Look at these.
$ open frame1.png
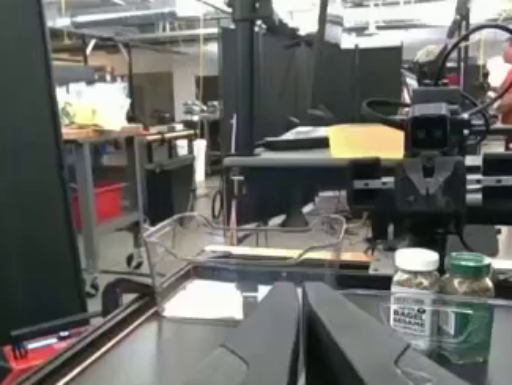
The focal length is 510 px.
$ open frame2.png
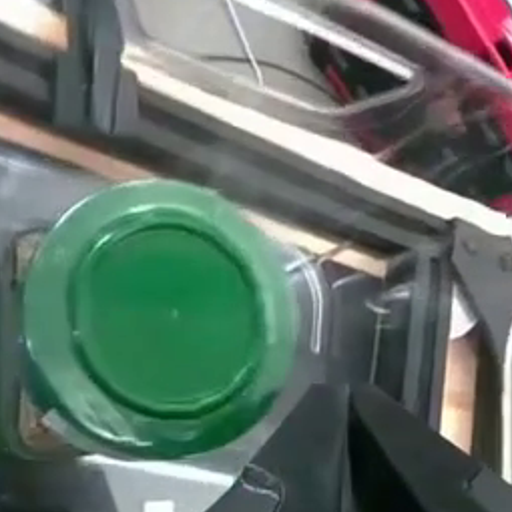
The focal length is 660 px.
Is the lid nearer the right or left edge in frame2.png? Left
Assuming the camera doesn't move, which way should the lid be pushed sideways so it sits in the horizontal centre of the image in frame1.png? Left
